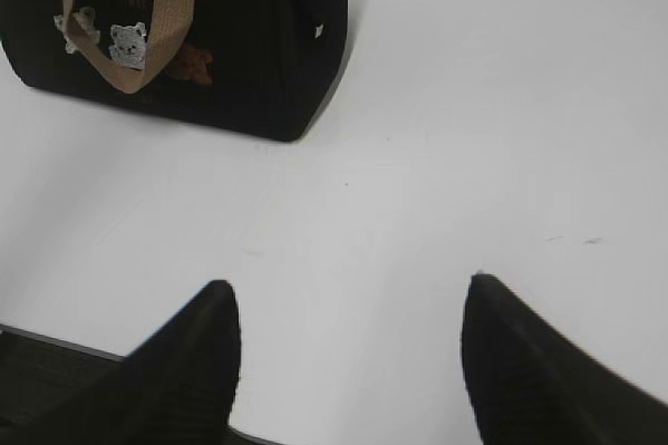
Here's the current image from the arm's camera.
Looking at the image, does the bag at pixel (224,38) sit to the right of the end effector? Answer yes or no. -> no
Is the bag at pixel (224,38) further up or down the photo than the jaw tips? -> up
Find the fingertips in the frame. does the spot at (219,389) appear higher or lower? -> lower
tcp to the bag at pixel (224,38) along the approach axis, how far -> roughly 0.307 m
